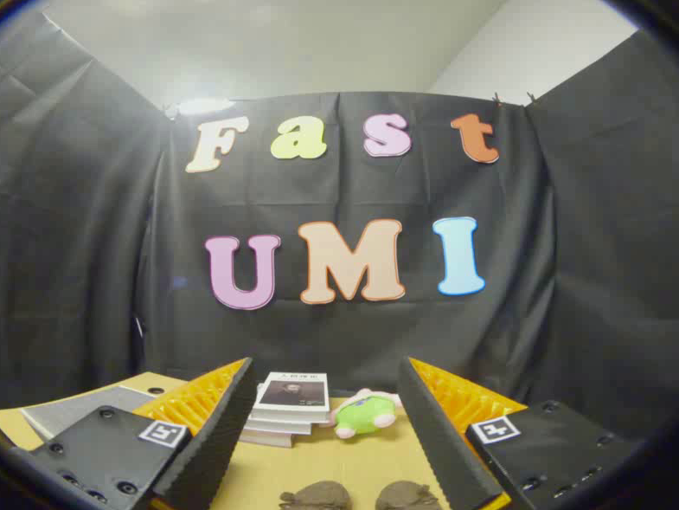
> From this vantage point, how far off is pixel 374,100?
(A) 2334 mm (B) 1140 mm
(B)
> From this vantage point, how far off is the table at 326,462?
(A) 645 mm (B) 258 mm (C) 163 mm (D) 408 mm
(D)
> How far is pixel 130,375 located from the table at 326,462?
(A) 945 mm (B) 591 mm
(A)
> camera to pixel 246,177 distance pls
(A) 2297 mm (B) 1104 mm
(B)
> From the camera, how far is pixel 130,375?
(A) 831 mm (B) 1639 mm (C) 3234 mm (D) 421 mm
(A)
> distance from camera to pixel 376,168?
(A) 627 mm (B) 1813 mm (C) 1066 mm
(C)
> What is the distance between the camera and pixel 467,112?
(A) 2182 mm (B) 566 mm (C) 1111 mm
(C)
